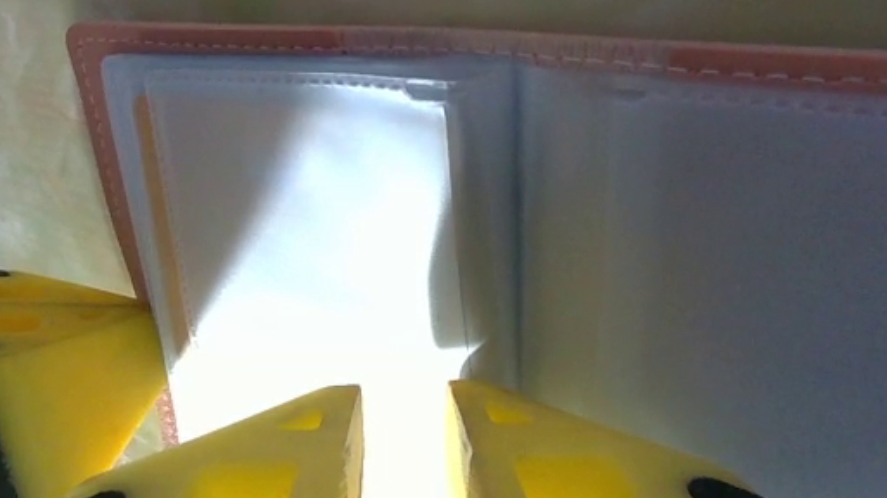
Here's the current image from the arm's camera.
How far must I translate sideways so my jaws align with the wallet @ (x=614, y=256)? Right: 2.3 centimetres
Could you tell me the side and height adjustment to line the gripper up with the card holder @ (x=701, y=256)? Right: 3.0 centimetres, up: 3.3 centimetres
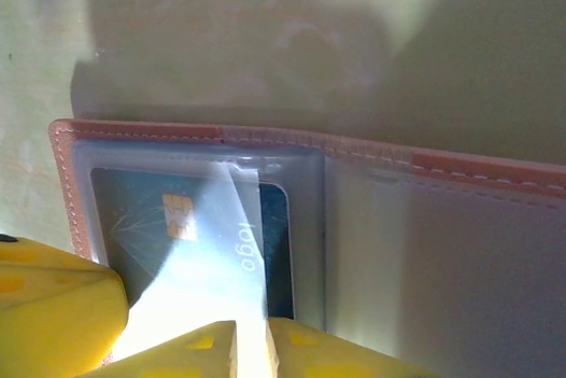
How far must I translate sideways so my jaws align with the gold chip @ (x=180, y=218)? Left: 1.6 centimetres
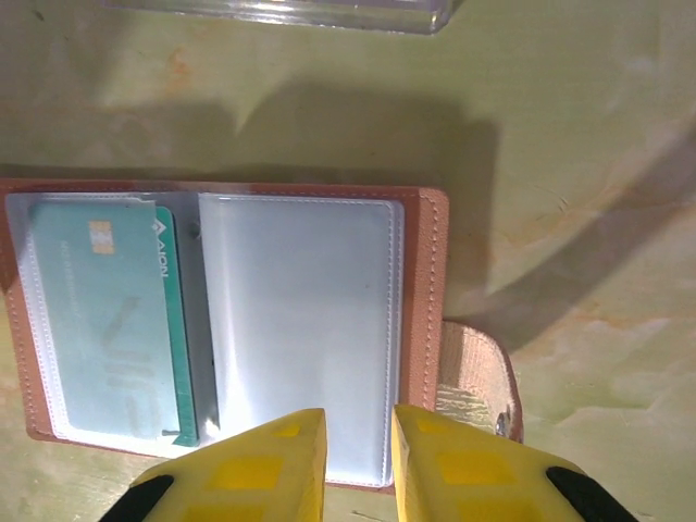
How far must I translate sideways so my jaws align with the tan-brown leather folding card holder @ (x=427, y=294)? Right: 2.1 centimetres
